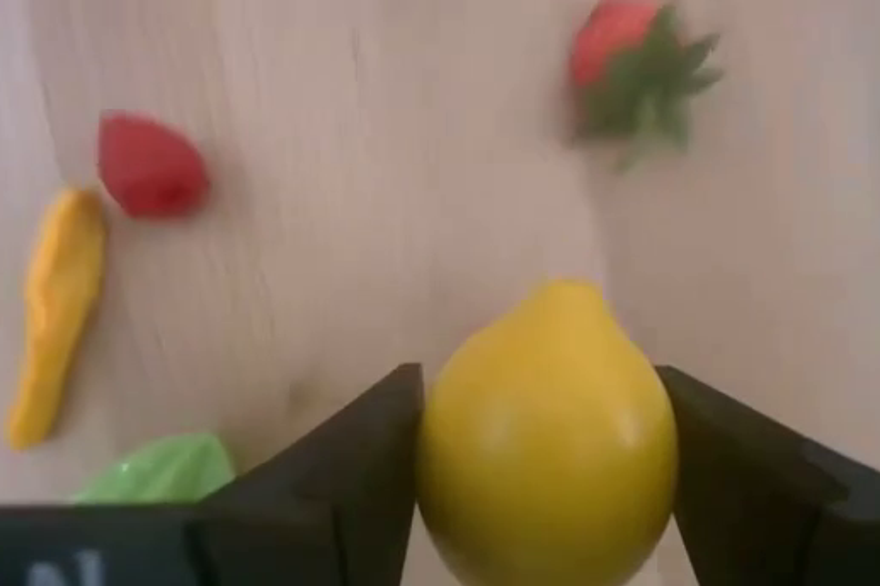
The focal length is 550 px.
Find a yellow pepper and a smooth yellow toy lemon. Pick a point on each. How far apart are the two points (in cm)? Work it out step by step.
Yellow pepper: at (63, 280), depth ≈ 13.6 cm
Smooth yellow toy lemon: at (548, 419), depth ≈ 7.8 cm
Gap across the image ≈ 11.6 cm
Depth gap = 13.6 - 7.8 = 5.8 cm
Distance = √(gap across the image² + depth gap²) = √(11.6² + 5.8²) = 13.0 cm
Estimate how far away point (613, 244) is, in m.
0.16
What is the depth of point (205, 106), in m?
0.15
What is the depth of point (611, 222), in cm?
16.0
